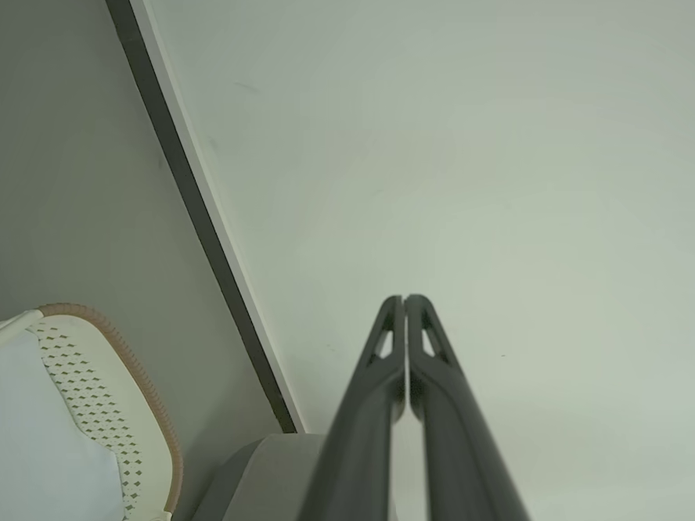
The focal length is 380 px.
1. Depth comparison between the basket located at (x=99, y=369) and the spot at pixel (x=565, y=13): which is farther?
The spot at pixel (x=565, y=13).
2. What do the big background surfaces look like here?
There is a plain, pale surface on the right and a grey one on the left, with a dark strip between them.
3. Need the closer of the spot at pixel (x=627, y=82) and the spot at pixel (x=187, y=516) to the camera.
The spot at pixel (x=627, y=82).
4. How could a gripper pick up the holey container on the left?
Pinch it by its rim
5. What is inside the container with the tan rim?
something plain and white
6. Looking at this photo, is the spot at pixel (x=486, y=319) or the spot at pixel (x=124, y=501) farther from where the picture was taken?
The spot at pixel (x=486, y=319).
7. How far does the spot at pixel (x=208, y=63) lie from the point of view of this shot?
66.4 cm.
